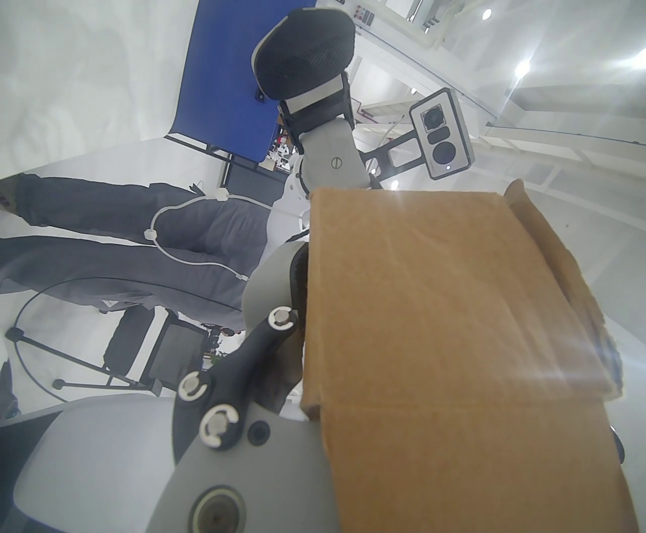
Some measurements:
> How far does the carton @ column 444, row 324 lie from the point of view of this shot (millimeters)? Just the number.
66
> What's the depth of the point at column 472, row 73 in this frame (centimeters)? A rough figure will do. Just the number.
440
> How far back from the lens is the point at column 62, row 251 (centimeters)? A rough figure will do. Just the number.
63
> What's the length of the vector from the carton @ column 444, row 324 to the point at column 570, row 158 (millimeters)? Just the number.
5869
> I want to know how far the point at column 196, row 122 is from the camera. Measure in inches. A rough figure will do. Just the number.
20
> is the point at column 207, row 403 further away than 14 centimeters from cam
no
